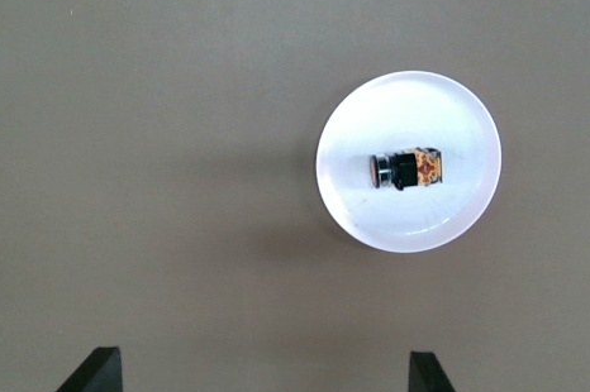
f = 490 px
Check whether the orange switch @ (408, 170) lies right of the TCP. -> Yes
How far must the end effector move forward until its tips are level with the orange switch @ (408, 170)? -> ~319 millimetres
